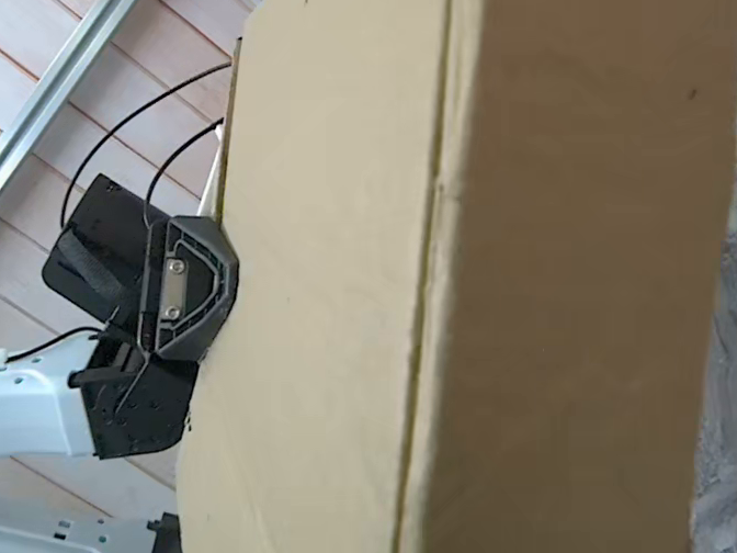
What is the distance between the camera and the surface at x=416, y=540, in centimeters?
approximately 11.2 cm
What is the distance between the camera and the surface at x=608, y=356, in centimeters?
approximately 11.7 cm
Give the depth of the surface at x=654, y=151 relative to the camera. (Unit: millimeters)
approximately 115 mm
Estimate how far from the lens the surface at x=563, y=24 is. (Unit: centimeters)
approximately 10.7 cm
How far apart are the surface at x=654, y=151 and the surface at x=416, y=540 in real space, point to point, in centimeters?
approximately 6.6 cm
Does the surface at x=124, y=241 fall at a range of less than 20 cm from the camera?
nope
